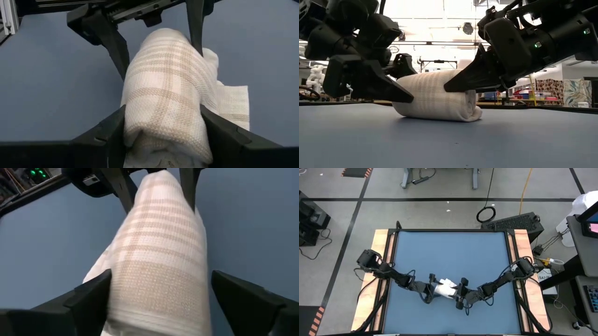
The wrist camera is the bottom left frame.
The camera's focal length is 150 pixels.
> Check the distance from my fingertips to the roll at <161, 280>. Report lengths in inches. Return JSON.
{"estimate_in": 1.0}
